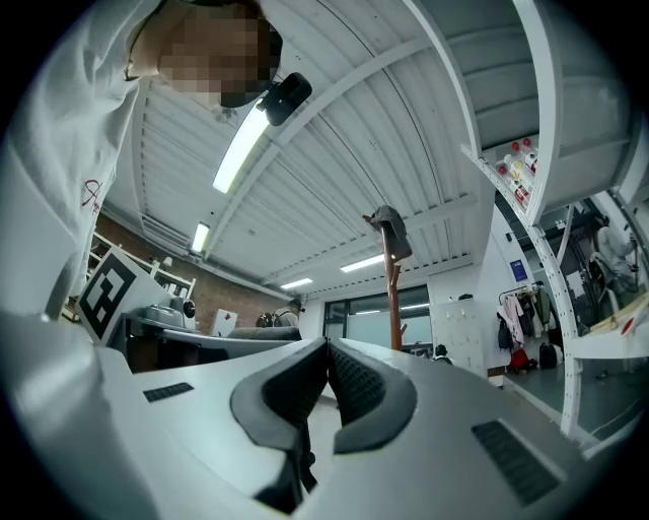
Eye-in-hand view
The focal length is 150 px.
* **distance camera to the point at <263, 259>:** 3.70 m
* **depth to the point at <411, 189>:** 1.78 m
* **the point at <230, 251> distance to camera:** 3.48 m
* **range the point at <236, 233> to the point at <263, 259>:** 1.02 m
* **more distant of the point at <236, 233> / the point at <418, 202>:** the point at <236, 233>
* **the point at <259, 131> camera distance:** 1.02 m
* **real distance the point at <411, 189> to the point at <211, 174>:** 2.77 m
* **dist the point at <230, 251> to the point at <259, 131>:** 3.17 m
